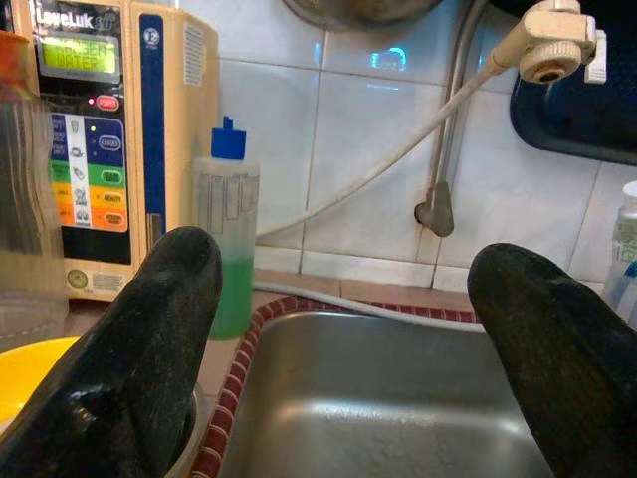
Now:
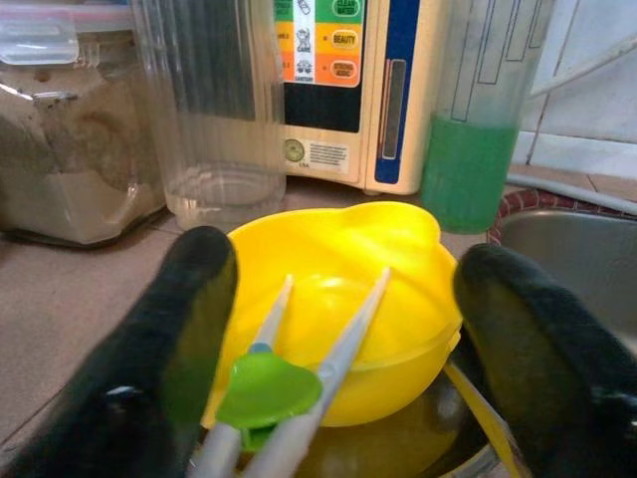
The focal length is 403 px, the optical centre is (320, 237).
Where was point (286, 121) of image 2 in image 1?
[66, 256]
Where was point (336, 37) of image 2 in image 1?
[106, 196]
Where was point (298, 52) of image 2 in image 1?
[76, 205]
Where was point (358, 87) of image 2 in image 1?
[127, 232]
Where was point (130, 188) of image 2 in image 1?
out of view
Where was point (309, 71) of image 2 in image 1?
[86, 219]
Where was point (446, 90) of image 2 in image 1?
hidden
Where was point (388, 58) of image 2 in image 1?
[148, 212]
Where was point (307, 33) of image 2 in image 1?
[82, 192]
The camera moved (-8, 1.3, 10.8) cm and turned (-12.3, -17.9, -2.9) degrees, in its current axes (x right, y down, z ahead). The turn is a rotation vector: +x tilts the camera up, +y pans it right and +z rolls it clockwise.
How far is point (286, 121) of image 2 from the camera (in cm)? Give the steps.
In image 1: (66, 256)
Lens distortion: small
Without the rotation = (66, 256) rotated by (12.3, 17.9, 2.9) degrees = (217, 163)
Shift in x = 217 − 286 = -69 px
Pixels from centre = 217 − 320 = -103 px
Depth = (focal length × move right − pixels from centre × move ahead) ÷ shift = (403 × (-8) − (-103) × 10.8) ÷ (-69) = (-3224 − (-1112.4)) ÷ (-69) = -2111.6 ÷ (-69) = 30.6 cm
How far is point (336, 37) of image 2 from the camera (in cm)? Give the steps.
In image 1: (106, 196)
Lens distortion: small
Without the rotation = (106, 196) rotated by (12.3, 17.9, 2.9) degrees = (247, 107)
Shift in x = 247 − 336 = -89 px
Pixels from centre = 247 − 320 = -73 px
Depth = (focal length × move right − pixels from centre × move ahead) ÷ shift = (403 × (-8) − (-73) × 10.8) ÷ (-89) = (-3224 − (-788.4)) ÷ (-89) = -2435.6 ÷ (-89) = 27.4 cm
